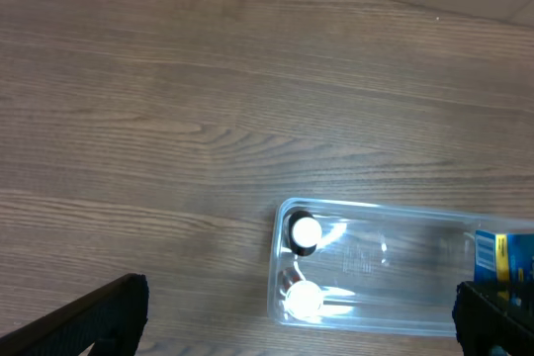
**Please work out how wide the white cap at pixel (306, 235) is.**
Close to 3.0 cm.

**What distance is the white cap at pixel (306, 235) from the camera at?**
The depth is 32.1 cm.

